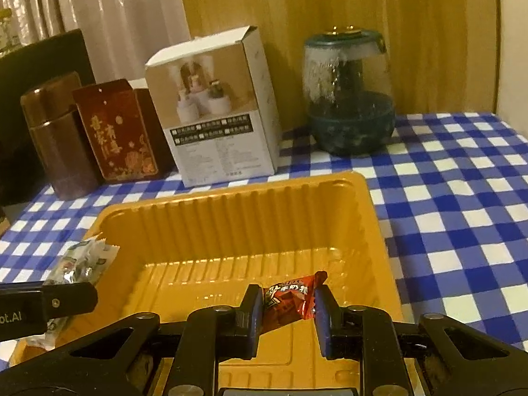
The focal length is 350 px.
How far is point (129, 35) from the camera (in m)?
1.216
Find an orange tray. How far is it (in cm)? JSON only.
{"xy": [191, 252], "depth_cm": 34.6}
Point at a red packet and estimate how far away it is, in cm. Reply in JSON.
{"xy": [287, 302], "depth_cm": 14.1}
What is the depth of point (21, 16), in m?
1.087
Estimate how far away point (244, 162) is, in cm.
45.4
